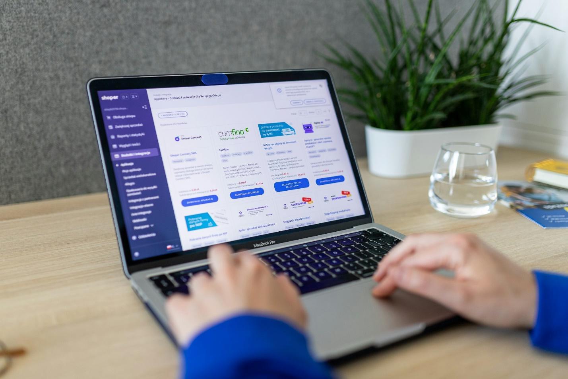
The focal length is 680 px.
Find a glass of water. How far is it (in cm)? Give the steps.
Pixel: (464, 180)
Edge pixels: (458, 217), (470, 143)
Span in the image = sqrt((470 - 458)^2 + (217 - 143)^2) = 75 px
True span ≈ 9.4 cm
Distance from the camera = focal length * true span / span in the image = 680 * 9.4 / 75 = 85.2 cm
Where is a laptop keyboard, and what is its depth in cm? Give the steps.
Pixel: (309, 262)
Edge pixels: (154, 284), (399, 240)
Span in the image = sqrt((399 - 154)^2 + (284 - 240)^2) = 249 px
True span ≈ 24.8 cm
Distance from the camera = focal length * true span / span in the image = 680 * 24.8 / 249 = 67.7 cm
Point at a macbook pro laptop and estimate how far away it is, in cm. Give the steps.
Pixel: (249, 194)
Edge pixels: (90, 83), (433, 323)
Span in the image = sqrt((433 - 90)^2 + (323 - 83)^2) = 419 px
True span ≈ 43.3 cm
Distance from the camera = focal length * true span / span in the image = 680 * 43.3 / 419 = 70.3 cm
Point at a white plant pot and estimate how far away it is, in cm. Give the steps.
Pixel: (419, 147)
Edge pixels: (368, 157), (500, 132)
Span in the image = sqrt((500 - 368)^2 + (157 - 132)^2) = 134 px
True span ≈ 20.0 cm
Distance from the camera = focal length * true span / span in the image = 680 * 20.0 / 134 = 101.5 cm
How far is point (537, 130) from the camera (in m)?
1.218
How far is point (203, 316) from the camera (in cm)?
52.4
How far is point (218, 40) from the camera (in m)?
0.983
